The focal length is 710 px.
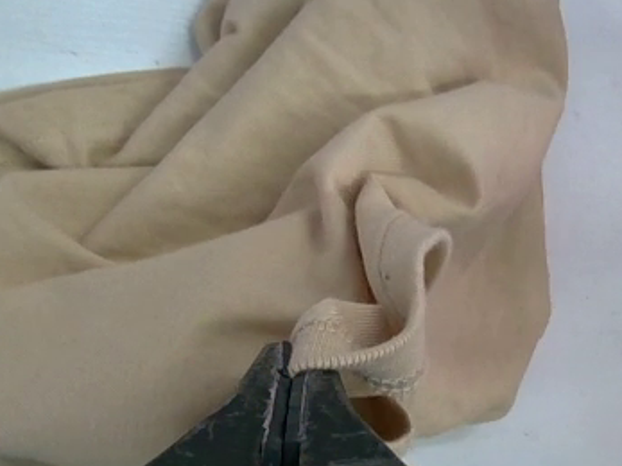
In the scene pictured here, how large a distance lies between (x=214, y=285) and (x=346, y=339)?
0.06 metres

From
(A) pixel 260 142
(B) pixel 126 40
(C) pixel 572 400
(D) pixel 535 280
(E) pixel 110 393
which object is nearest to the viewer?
(E) pixel 110 393

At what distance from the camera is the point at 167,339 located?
0.604 feet

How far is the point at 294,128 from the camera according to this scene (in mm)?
245

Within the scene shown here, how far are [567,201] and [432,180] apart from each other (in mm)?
169

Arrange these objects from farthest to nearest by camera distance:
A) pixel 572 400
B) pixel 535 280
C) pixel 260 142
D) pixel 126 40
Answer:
pixel 572 400
pixel 535 280
pixel 126 40
pixel 260 142

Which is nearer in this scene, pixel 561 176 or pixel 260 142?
pixel 260 142

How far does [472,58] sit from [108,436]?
0.18 m

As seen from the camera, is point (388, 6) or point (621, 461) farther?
point (621, 461)

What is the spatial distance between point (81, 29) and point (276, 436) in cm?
22.4

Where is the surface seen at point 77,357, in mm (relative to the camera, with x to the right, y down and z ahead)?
(-62, 33, 187)

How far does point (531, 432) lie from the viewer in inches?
13.56

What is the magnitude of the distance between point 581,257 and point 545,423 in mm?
88

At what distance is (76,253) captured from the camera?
22.8 cm

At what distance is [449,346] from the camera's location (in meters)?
0.27

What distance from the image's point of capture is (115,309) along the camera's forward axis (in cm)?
19.1

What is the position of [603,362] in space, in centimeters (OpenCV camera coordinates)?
(15.5, 6.9, 36.5)

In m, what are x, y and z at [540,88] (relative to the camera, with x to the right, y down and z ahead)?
(0.093, -0.058, 0.287)

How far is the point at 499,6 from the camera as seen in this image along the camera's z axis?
27.8cm

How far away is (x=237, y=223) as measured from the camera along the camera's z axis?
0.25 metres

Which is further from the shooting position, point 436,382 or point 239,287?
point 436,382

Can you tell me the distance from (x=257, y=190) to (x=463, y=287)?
0.09 meters

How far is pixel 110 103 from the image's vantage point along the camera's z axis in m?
0.27
